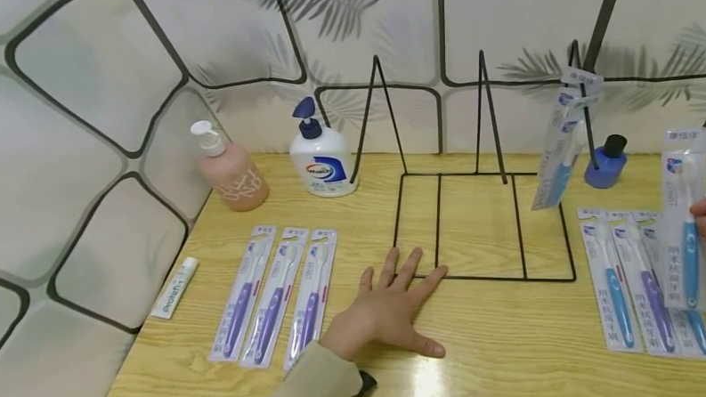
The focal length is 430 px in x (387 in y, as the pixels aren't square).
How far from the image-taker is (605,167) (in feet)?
2.001

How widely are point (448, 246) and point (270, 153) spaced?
1.254ft

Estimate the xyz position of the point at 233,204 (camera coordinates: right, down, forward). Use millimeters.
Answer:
(-200, 10, 746)

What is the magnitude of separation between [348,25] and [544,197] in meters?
0.348

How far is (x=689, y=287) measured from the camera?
0.448 m

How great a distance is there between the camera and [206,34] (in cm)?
57.9

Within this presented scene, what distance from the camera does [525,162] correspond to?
694 millimetres

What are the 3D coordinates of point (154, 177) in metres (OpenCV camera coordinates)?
(-0.279, -0.034, 0.633)

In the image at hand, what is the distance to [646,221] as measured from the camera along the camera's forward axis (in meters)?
0.595

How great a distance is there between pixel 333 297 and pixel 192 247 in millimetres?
251

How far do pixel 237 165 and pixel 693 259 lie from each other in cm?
60.2

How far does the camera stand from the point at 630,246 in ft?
1.879

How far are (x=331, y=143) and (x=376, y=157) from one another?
0.142 m

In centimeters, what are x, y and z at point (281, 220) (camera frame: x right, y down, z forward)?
(-11.6, 4.0, 71.7)

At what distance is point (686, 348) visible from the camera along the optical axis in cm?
48.8

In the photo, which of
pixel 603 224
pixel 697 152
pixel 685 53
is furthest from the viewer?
pixel 603 224

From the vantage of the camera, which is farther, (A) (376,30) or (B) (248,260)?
(B) (248,260)

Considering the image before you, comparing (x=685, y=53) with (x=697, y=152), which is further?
(x=685, y=53)

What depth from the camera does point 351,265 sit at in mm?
642

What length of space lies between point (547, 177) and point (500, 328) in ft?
0.732

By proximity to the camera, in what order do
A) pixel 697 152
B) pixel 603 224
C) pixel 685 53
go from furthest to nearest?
1. pixel 603 224
2. pixel 685 53
3. pixel 697 152

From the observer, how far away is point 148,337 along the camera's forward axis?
0.628 metres
